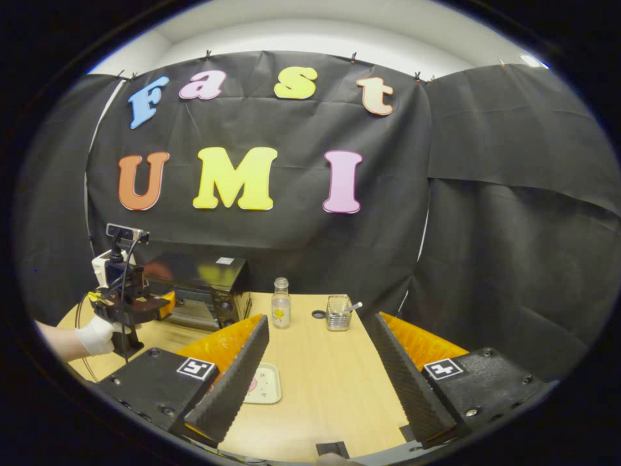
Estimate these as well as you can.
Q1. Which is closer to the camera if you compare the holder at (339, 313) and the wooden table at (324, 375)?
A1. the wooden table

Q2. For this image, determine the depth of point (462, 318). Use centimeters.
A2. around 59.5 cm

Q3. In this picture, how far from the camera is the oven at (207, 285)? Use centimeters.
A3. around 47.5 cm

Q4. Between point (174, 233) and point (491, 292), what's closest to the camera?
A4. point (491, 292)

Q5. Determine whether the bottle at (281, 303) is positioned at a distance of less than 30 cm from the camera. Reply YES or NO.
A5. NO

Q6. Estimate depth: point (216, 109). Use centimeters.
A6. around 73.2 cm

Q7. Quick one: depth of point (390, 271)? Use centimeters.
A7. around 97.0 cm

